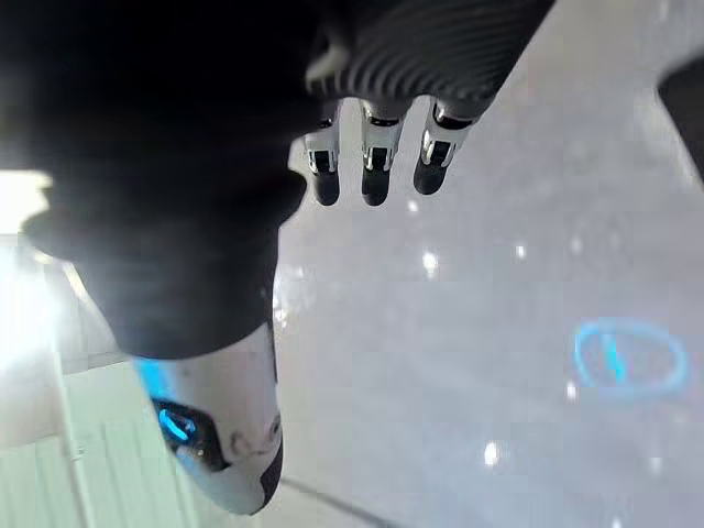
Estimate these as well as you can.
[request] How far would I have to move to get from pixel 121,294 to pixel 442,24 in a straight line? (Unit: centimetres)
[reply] 7.4 cm
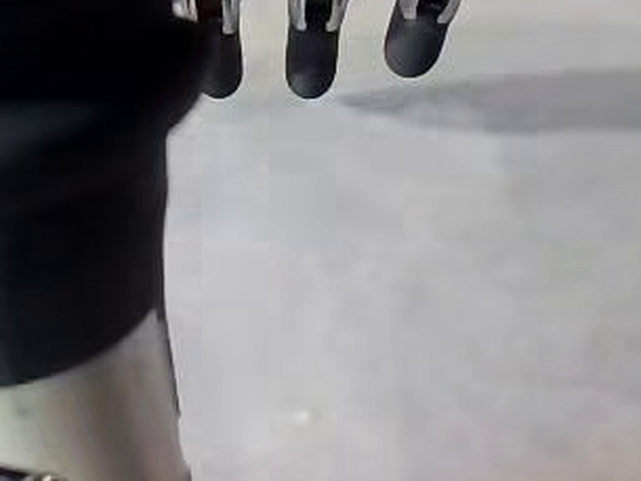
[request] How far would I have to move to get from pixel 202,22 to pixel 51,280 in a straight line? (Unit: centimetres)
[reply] 8.6 cm
